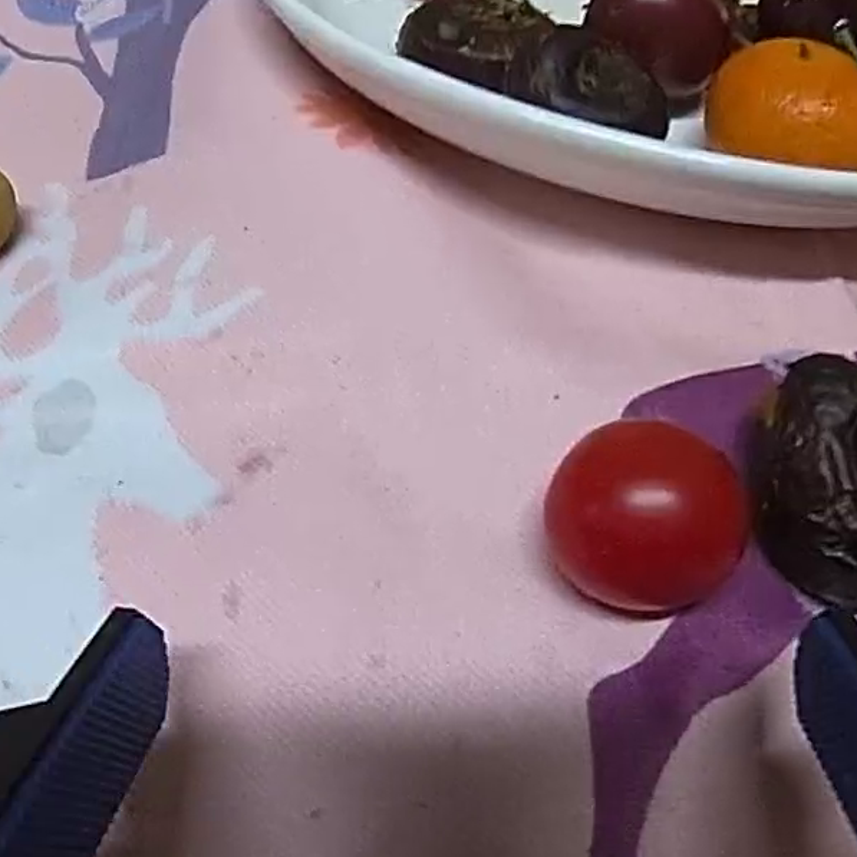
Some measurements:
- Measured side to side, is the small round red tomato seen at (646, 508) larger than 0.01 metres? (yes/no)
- yes
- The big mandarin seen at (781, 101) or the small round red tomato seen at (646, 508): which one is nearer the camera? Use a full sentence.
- Weighing the big mandarin seen at (781, 101) against the small round red tomato seen at (646, 508) for camera distance, the nearer is the small round red tomato.
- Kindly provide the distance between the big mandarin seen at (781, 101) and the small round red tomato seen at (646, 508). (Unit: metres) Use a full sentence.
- The Euclidean distance from the big mandarin seen at (781, 101) to the small round red tomato seen at (646, 508) measures 0.104 metres.
